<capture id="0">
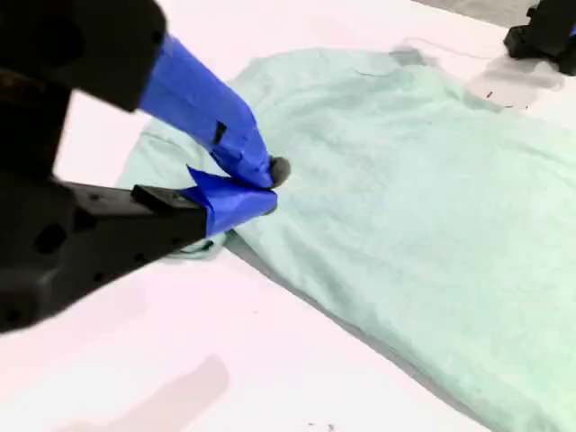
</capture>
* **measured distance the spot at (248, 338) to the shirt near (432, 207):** 11.9 cm
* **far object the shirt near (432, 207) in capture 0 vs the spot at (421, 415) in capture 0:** the shirt near (432, 207) in capture 0
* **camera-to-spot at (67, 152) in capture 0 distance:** 23.1 cm
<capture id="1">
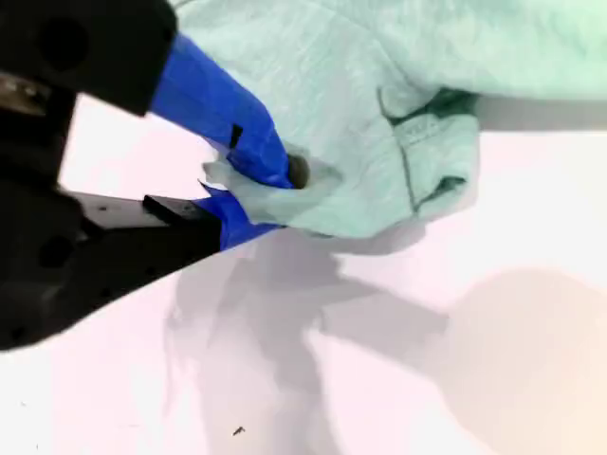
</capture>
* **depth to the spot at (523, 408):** 7.8 cm
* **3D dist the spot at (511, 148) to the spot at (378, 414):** 7.0 cm
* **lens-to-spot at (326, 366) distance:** 10.3 cm
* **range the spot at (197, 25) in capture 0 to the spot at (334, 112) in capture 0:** 19.1 cm
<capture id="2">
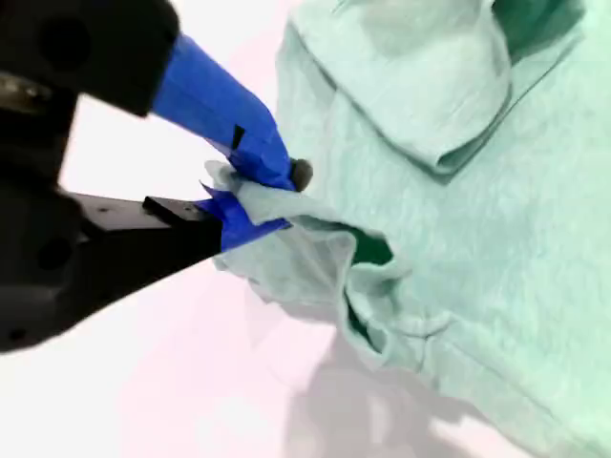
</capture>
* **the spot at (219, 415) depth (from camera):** 17.7 cm
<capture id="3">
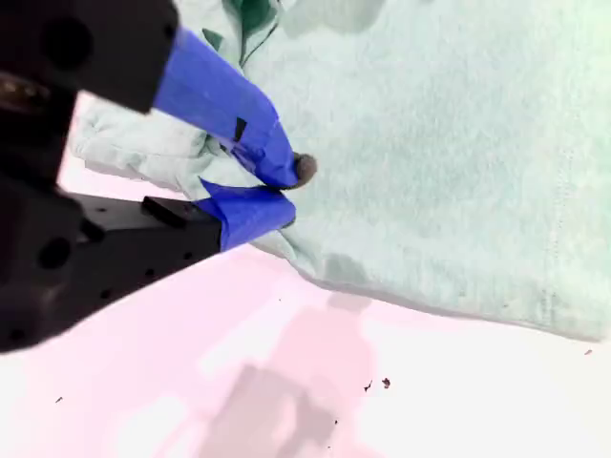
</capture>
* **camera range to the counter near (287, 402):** 14.4 cm
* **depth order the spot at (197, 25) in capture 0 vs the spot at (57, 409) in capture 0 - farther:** the spot at (197, 25) in capture 0
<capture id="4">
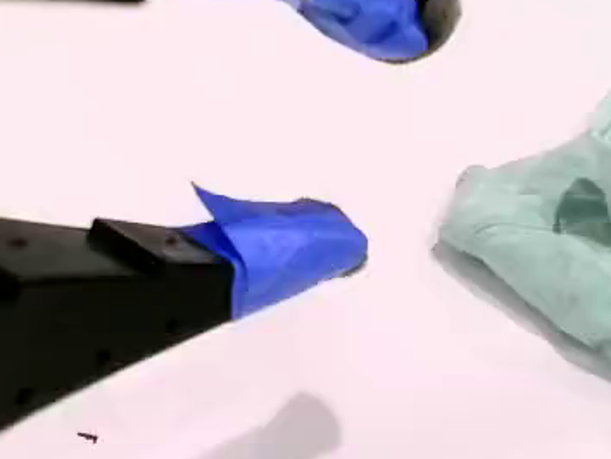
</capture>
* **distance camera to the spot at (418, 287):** 17.2 cm
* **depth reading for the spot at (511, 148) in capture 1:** 8.1 cm
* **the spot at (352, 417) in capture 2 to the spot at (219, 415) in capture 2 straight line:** 7.0 cm
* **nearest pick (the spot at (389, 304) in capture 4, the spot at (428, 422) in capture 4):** the spot at (428, 422) in capture 4
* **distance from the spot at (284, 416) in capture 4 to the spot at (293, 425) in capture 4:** 0.3 cm
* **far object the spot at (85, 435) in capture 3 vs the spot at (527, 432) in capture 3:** the spot at (85, 435) in capture 3
